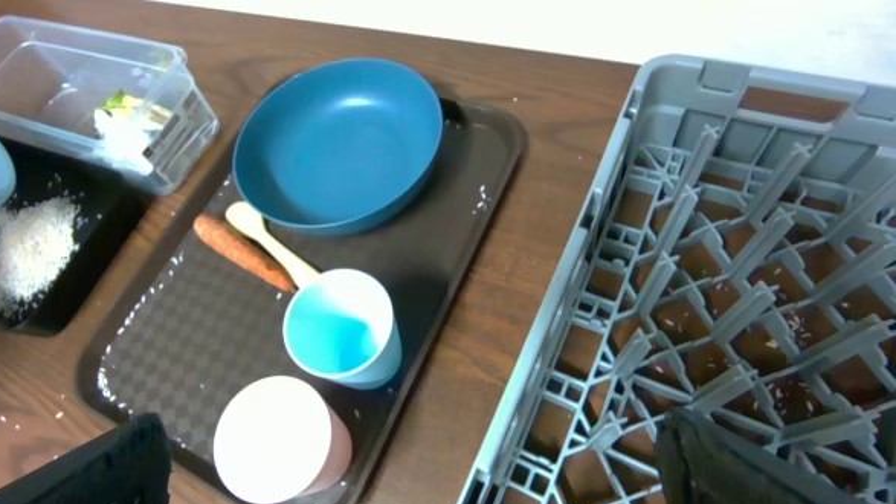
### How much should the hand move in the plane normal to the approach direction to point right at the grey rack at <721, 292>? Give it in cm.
right: 23.3 centimetres, down: 9.3 centimetres

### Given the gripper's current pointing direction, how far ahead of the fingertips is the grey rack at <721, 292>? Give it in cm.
25.5 centimetres

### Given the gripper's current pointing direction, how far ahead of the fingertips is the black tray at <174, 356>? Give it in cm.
30.1 centimetres

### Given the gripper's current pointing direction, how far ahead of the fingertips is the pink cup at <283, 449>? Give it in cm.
16.0 centimetres

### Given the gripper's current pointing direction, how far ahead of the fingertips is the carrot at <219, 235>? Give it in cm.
36.3 centimetres

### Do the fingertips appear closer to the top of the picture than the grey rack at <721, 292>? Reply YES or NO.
NO

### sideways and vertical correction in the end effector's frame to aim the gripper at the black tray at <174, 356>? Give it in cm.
left: 20.8 centimetres, down: 18.3 centimetres

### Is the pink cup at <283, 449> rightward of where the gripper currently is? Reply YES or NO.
NO

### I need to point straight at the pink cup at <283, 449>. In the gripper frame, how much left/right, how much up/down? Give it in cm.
left: 7.5 centimetres, down: 15.5 centimetres

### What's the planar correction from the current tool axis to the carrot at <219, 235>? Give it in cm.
left: 17.5 centimetres, down: 9.0 centimetres

